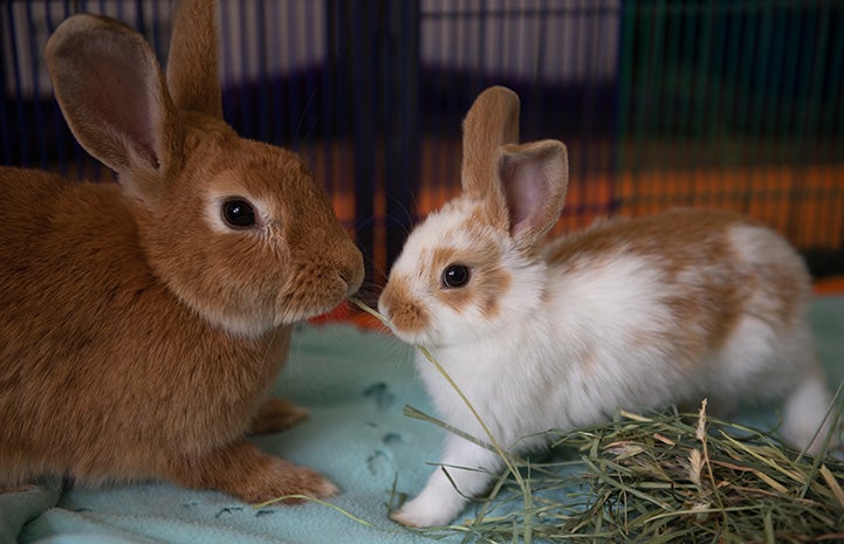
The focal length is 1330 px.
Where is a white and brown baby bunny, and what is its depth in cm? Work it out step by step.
Position in the image: (587, 311)
Opposite edges: (383, 294), (808, 329)
Apparent size = sqrt((808 - 383)^2 + (329 - 294)^2) = 426 px
Physical size ≈ 22.0 cm
Depth = focal length * physical size / apparent size = 1330 * 22.0 / 426 = 68.7 cm
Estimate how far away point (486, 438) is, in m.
0.680
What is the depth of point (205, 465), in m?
0.694
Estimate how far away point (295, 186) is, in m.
0.667
